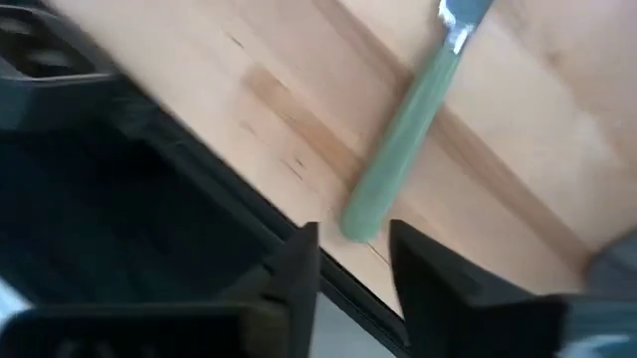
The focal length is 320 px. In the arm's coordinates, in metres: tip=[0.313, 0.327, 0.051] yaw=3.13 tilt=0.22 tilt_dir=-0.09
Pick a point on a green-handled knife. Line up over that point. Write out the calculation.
Green-handled knife: at (404, 134)
Spot straight below the gripper: (369, 183)
Gap right in the image ≈ 0.014 m
Gap up in the image ≈ 0.024 m
Image right, in the arm's axes = (cos(yaw), sin(yaw)) = (cos(3.13), sin(3.13)) = (-1.000, 0.012)
Image up, in the arm's axes = (-sin(yaw), cos(yaw)) = (-0.012, -1.000)
Move = gap right × image right + gap up × image up = 0.014 × (-1.000, 0.012) + 0.024 × (-0.012, -1.000) = (-0.014, -0.024) m
New position = tip + move = (0.313, 0.327) + (-0.014, -0.024) = (0.299, 0.303) m
Length of the move = √((-0.014)² + (-0.024)²) = 0.028 m
Already lined up (within 0.02 m)? 0.028 ≥ 0.02, so no
